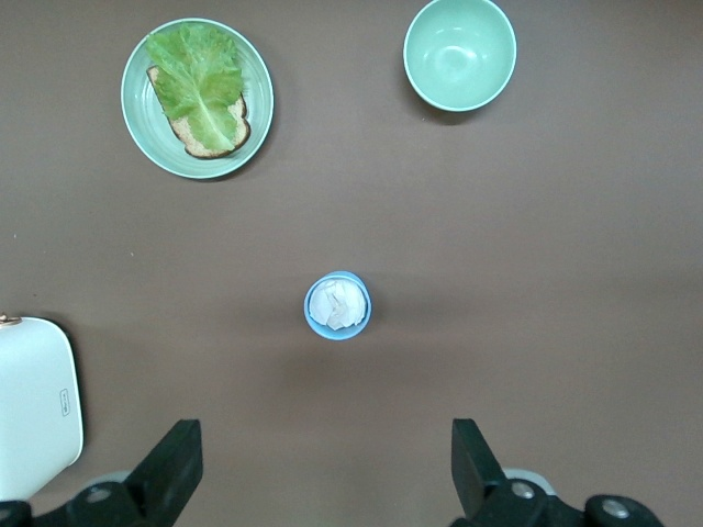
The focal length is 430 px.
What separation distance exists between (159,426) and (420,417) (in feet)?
1.293

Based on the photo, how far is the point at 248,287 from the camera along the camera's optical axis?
60.7 cm

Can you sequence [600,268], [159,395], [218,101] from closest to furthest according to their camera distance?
[218,101] → [600,268] → [159,395]

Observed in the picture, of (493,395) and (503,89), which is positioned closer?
(503,89)

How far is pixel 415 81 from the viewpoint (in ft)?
1.731

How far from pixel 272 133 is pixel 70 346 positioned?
435 mm

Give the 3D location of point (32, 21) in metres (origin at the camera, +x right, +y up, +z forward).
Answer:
(-0.427, 0.327, 0.561)

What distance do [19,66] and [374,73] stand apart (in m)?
0.478

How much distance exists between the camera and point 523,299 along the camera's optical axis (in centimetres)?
59.9

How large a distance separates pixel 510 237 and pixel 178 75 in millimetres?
486

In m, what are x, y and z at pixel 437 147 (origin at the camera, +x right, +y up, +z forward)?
(0.111, 0.162, 0.572)

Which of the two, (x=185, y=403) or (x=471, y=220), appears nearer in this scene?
(x=471, y=220)

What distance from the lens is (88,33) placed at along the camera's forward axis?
1.842ft

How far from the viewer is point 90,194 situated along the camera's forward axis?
59.3cm

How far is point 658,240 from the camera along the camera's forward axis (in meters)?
0.582

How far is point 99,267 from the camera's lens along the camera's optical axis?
23.97 inches

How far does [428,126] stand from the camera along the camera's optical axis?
56.8 cm

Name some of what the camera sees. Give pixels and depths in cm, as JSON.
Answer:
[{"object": "toaster", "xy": [35, 404], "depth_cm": 54.2}]
